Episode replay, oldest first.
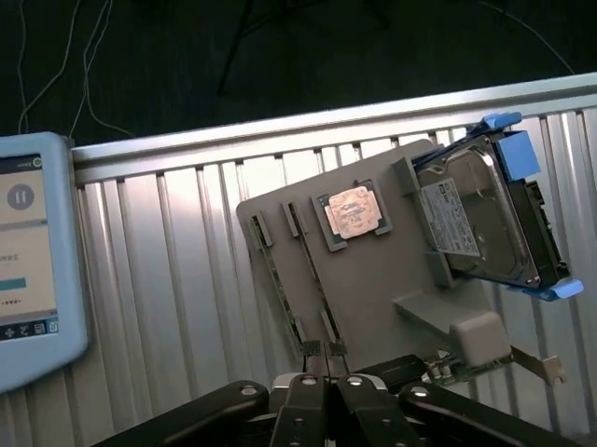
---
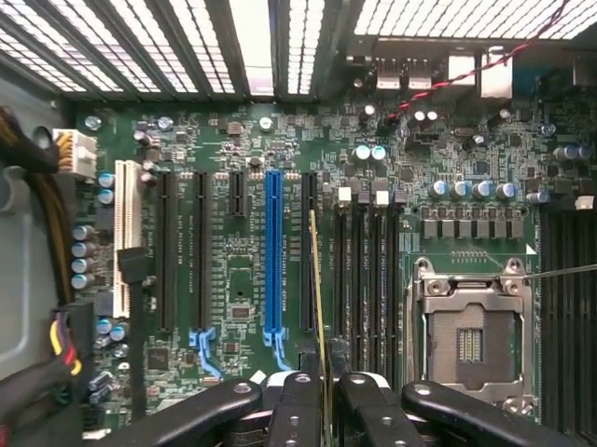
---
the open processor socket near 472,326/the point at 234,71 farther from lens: open processor socket near 472,326
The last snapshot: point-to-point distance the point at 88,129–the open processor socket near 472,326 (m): 0.253
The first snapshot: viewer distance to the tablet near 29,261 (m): 0.329
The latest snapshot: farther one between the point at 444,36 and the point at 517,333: point at 517,333
